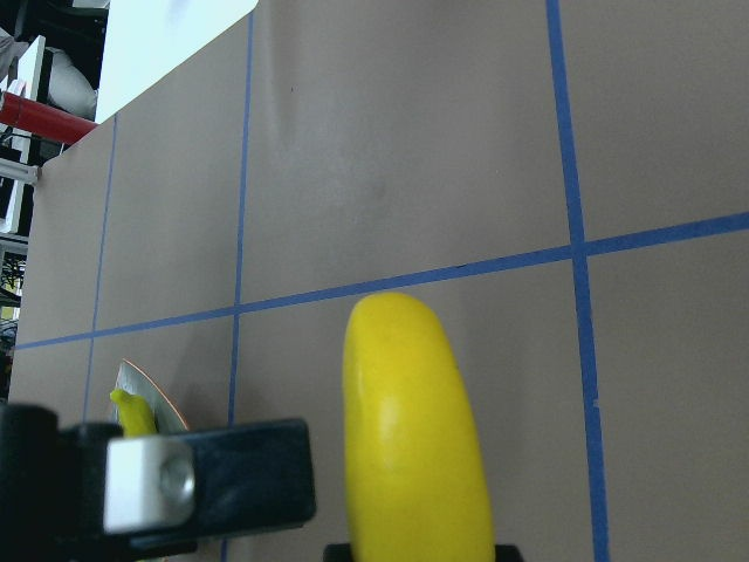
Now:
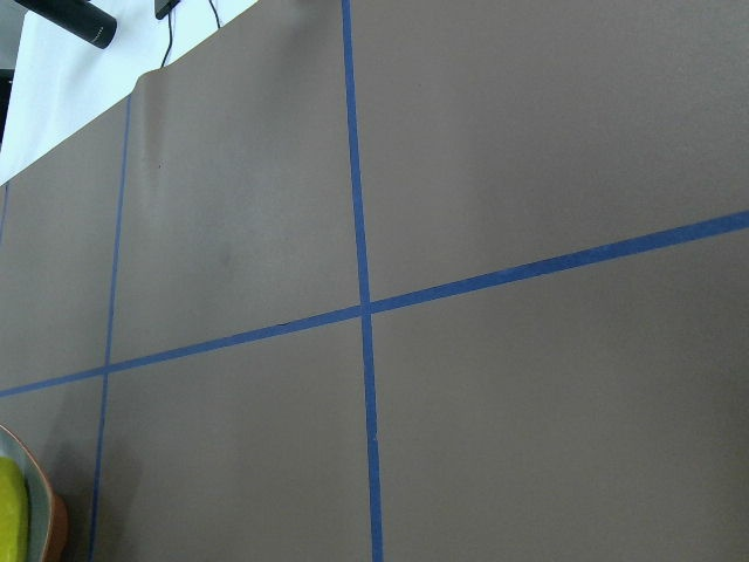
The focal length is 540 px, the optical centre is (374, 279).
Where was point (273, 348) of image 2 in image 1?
[447, 293]
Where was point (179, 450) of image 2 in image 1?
[328, 399]
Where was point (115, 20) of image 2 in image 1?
out of view
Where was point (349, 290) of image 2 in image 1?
[555, 230]
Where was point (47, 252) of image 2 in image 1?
[163, 186]
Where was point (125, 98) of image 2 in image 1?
[246, 16]
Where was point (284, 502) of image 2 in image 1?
hidden
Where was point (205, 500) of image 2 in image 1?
hidden
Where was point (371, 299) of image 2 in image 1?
[586, 239]
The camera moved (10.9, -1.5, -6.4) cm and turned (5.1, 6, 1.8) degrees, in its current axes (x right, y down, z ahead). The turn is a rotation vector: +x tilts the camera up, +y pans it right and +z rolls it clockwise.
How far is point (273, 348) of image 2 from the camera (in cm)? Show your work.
In image 1: (447, 293)
Lens distortion: small
Without the rotation = (447, 293) rotated by (-5.1, -6, -1.8) degrees = (391, 340)
Disparity in x = 391 - 273 = 118 px
Pixels from centre = 391 - 374 = 17 px
Depth = (focal length × move right - pixels from centre × move ahead) / disparity = (540 × 10.9 - 17 × (-6.4)) / 118 = (5886 - (-108.8)) / 118 = 5994.8 / 118 = 50.8 cm
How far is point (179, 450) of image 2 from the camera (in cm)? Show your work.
In image 1: (328, 399)
Lens distortion: small
Without the rotation = (328, 399) rotated by (-5.1, -6, -1.8) degrees = (273, 455)
Disparity in x = 273 - 179 = 94 px
Pixels from centre = 273 - 374 = -101 px
Depth = (focal length × move right - pixels from centre × move ahead) / disparity = (540 × 10.9 - (-101) × (-6.4)) / 94 = (5886 - 646.4) / 94 = 5239.6 / 94 = 55.7 cm
